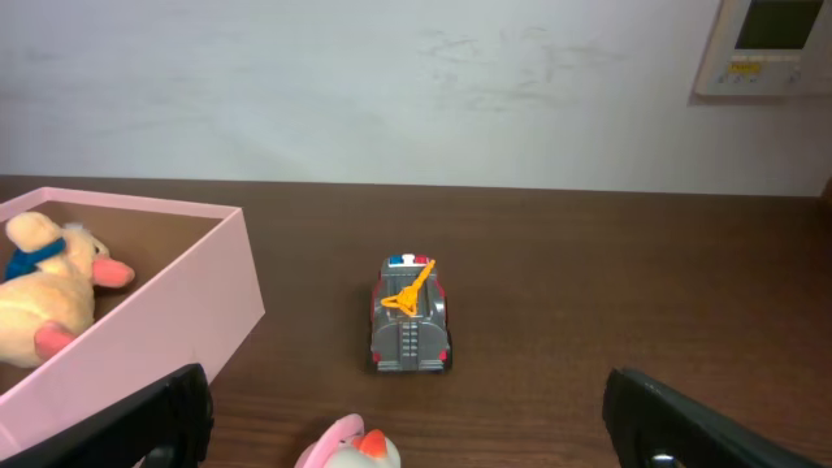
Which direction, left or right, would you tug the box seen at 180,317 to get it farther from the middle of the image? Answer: left
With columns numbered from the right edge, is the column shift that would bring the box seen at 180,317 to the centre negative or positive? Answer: negative
